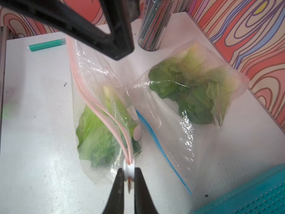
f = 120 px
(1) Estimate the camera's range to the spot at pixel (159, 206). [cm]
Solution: 25.5
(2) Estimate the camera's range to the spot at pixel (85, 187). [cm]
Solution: 23.7
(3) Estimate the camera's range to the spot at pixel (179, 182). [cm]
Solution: 28.1
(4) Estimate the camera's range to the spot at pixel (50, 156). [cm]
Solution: 24.3
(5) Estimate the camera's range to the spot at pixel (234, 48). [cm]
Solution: 47.7
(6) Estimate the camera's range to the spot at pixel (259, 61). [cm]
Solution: 42.9
